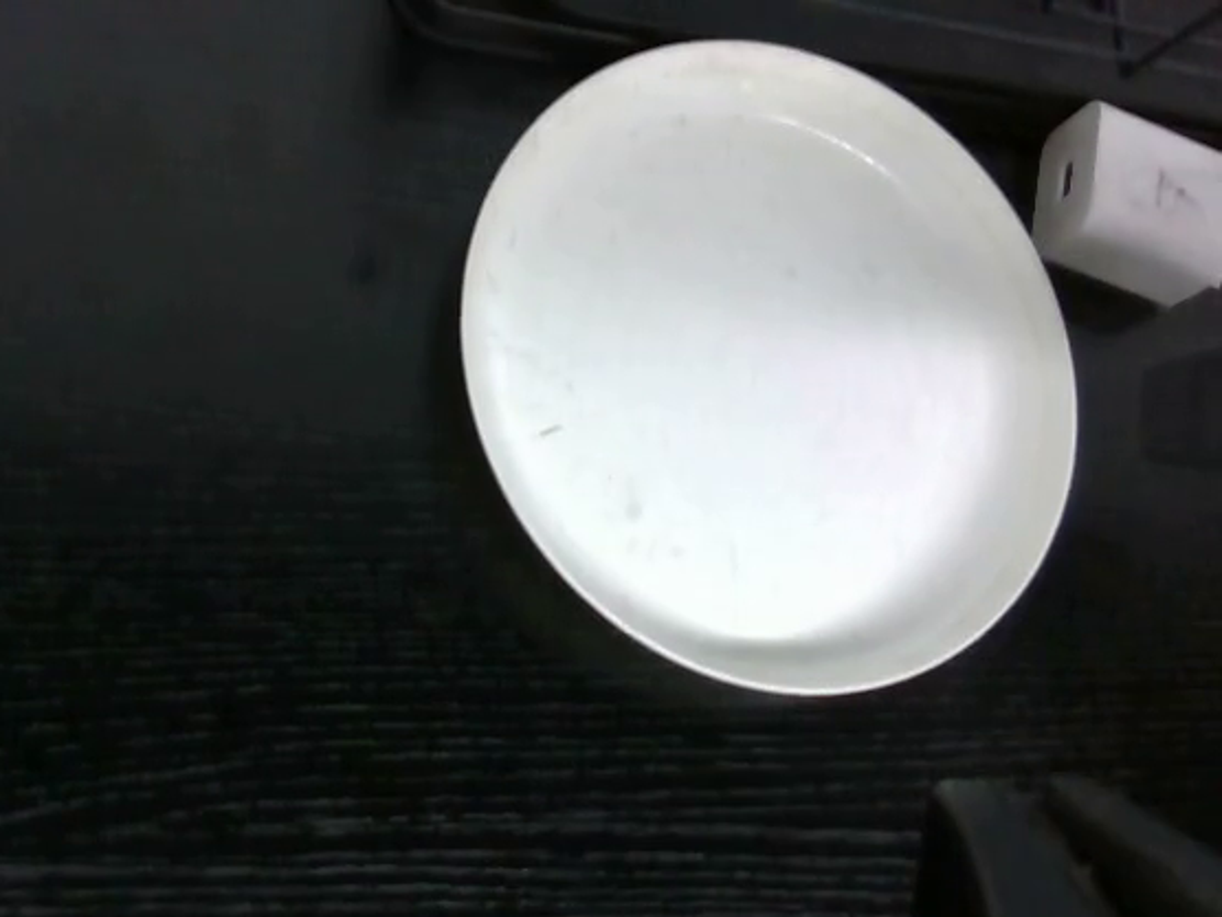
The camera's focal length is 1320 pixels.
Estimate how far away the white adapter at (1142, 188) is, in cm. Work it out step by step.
Physical size ≈ 5.1 cm
Opposite edges: (1106, 282), (1166, 129)
Size in the image = √((1166 - 1106)² + (282 - 129)²) = 164 px
Distance = focal length × physical size / size in the image = 1320 × 5.1 / 164 = 41.0 cm
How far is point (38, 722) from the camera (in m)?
0.325
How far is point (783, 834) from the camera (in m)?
0.373
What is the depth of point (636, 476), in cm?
39.0
